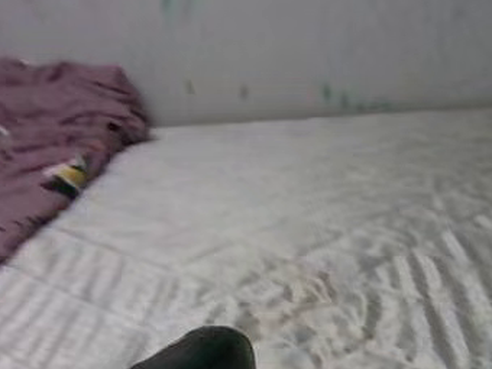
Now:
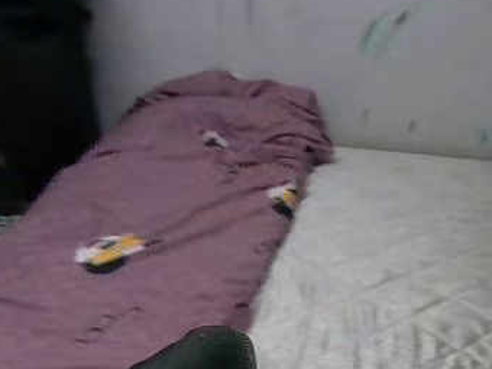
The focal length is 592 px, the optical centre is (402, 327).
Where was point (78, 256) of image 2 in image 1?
out of view
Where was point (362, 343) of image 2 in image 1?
[103, 305]
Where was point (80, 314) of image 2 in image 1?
out of view
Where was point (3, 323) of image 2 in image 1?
out of view
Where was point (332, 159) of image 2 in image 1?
[148, 137]
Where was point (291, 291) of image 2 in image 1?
[36, 265]
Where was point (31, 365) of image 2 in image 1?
out of view
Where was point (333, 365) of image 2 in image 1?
[51, 334]
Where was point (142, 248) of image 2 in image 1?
out of view
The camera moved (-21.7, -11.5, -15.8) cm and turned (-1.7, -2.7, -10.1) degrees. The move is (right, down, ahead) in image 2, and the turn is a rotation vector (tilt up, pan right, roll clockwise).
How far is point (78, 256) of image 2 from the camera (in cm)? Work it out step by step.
In image 1: out of view, so can't triangulate
Depth by eye ≈ 86.6 cm
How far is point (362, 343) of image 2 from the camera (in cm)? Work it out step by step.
In image 1: (103, 305)
Lens distortion: small
With the camera's turn undone = (103, 305) rotated by (1.7, 2.7, 10.1) degrees = (146, 239)
Shift in x = 146 − 362 = -216 px
Pixels from centre = 146 − 402 = -256 px
Depth = (focal length × move right − pixels from centre × move ahead) ÷ shift = (592 × (-21.7) − (-256) × (-15.8)) ÷ (-216) = (-12846.4 − 4044.8) ÷ (-216) = -16891.2 ÷ (-216) = 78.2 cm
